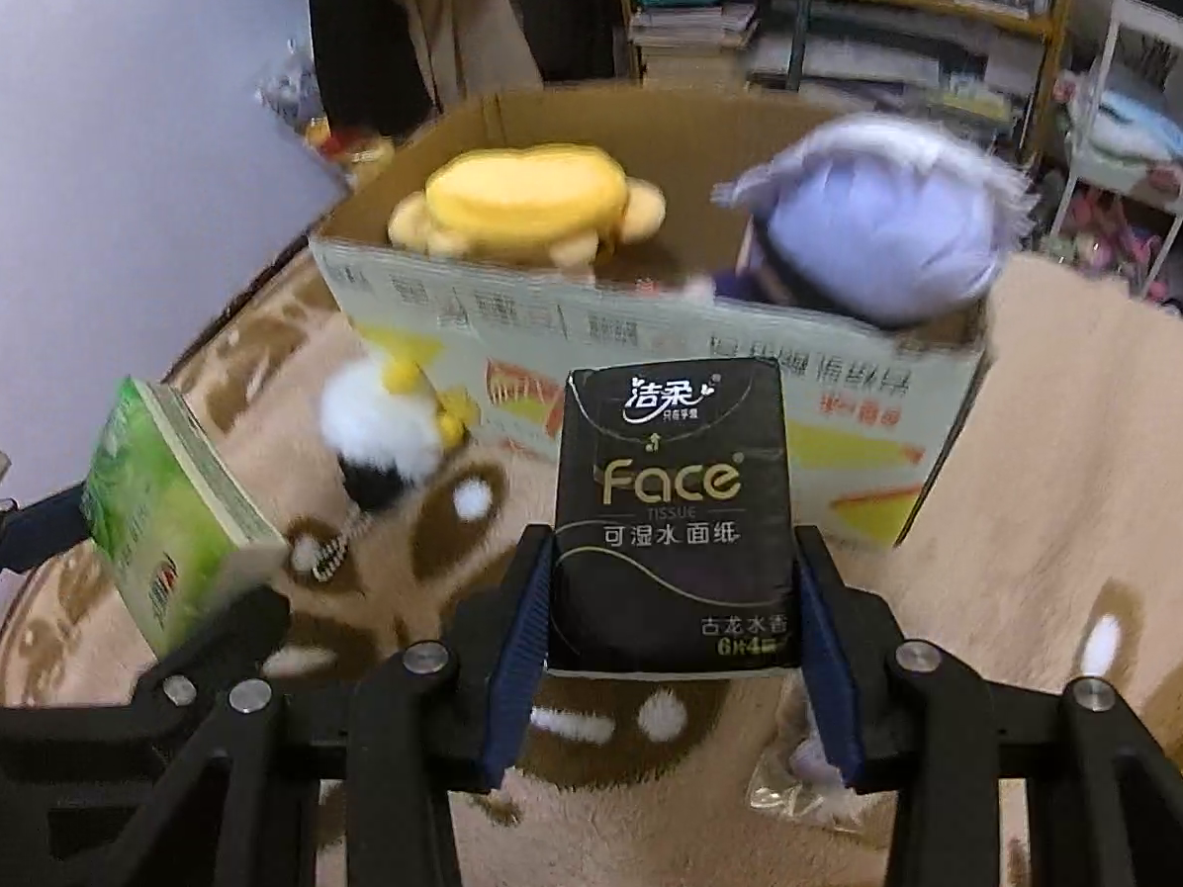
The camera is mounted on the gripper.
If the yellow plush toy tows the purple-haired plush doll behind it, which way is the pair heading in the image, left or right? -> left
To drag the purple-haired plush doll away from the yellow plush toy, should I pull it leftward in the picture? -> no
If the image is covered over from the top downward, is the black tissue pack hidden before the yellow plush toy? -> no
